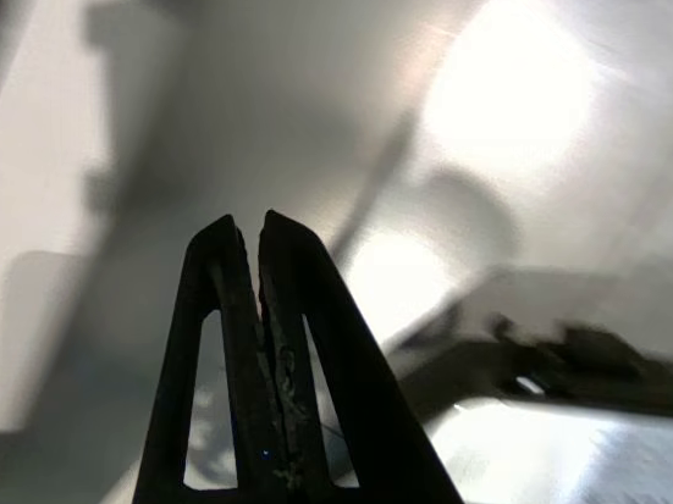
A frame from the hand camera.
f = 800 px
What is the distance between the camera and the point at (390, 110) in metres? Round it.
0.90

Please report the distance between the lens and the point at (579, 270). I need it in metres. Round it.
0.89

Looking at this photo, what's the depth of the point at (527, 156) in metres? Round it.
0.88

Work out how far the point at (656, 269) is from the camera's viewpoint. I need it in metres. Round it.
0.87

What distance is there between the point at (390, 110) and the point at (592, 133) in metres? Round it.
0.21

